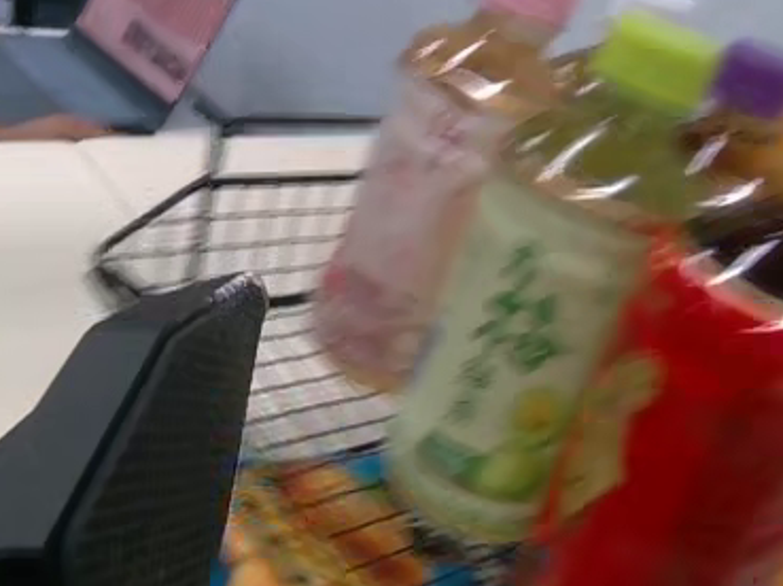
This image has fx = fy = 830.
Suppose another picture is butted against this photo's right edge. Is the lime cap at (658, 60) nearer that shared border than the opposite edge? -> yes
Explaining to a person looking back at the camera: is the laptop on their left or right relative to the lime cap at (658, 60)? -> right
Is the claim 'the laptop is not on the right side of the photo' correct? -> yes
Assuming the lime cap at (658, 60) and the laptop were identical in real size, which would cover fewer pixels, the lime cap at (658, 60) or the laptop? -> the laptop
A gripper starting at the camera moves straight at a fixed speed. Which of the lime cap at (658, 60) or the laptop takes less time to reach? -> the lime cap
